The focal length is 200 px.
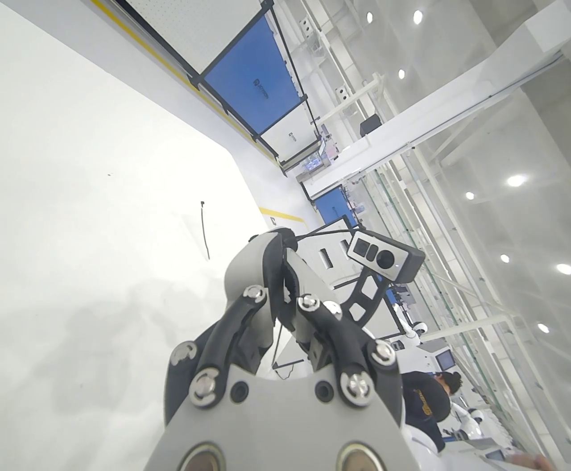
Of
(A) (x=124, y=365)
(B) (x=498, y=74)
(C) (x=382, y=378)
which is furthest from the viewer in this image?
(B) (x=498, y=74)

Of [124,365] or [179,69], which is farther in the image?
[179,69]

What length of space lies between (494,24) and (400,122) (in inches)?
48.83

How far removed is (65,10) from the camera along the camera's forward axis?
90.3cm

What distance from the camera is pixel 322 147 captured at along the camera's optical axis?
2968mm

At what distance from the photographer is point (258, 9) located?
1.422 m

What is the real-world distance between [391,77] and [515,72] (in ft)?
7.093

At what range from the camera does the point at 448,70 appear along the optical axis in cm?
273.6

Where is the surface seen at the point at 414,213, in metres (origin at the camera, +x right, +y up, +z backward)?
(2.753, 0.497, -4.039)

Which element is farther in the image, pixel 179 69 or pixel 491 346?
pixel 491 346

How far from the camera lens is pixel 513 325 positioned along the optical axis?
3246 millimetres

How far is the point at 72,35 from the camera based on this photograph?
88.4 cm

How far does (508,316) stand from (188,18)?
552.4 centimetres

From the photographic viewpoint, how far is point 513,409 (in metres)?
3.516

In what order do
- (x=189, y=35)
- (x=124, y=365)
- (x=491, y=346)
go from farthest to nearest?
(x=491, y=346), (x=189, y=35), (x=124, y=365)

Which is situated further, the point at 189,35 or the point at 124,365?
the point at 189,35

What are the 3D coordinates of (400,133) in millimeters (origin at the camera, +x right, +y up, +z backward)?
(1564, 1354, -2567)

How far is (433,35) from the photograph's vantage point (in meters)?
2.726

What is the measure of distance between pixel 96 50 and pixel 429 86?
4074 mm

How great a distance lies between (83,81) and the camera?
0.886 ft

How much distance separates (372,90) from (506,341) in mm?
4982

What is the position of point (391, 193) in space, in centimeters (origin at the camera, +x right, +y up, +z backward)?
(233.9, 92.3, -412.0)

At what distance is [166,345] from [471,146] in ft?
14.054
